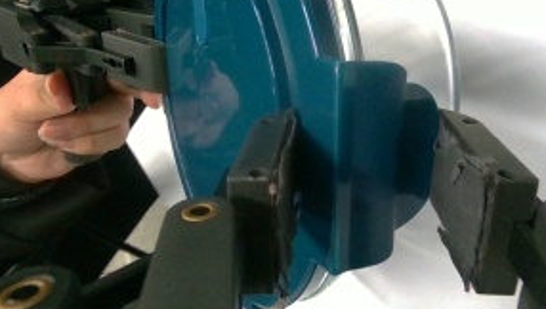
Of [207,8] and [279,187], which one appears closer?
[279,187]

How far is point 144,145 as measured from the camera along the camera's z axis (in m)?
0.51

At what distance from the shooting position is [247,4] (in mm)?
117

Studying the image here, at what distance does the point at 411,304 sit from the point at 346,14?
0.494ft

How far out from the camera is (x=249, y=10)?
4.61 inches

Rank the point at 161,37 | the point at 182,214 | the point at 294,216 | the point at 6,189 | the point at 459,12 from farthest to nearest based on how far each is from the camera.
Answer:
1. the point at 6,189
2. the point at 459,12
3. the point at 161,37
4. the point at 294,216
5. the point at 182,214

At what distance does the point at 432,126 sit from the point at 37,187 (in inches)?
13.69

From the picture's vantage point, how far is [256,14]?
10.8 centimetres

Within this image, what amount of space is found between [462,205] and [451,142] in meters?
0.01

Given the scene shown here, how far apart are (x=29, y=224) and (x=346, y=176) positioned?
0.37 meters

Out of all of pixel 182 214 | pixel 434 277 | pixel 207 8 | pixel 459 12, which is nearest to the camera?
pixel 182 214

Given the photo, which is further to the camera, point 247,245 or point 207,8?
point 207,8

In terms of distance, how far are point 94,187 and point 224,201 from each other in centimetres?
35.9

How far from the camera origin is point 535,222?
6.6 centimetres

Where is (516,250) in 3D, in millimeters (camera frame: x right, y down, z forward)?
(42, 17, 68)

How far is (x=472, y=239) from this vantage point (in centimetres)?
7.5

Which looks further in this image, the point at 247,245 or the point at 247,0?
the point at 247,0

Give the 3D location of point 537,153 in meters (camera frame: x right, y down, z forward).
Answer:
(0.121, 0.000, 0.177)

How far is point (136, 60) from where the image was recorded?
203mm

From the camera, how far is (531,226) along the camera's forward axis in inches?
2.64

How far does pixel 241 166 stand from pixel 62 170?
0.993 ft

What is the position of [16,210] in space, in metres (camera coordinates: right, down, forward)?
(-0.210, 0.045, 0.372)

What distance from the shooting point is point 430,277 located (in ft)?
0.62
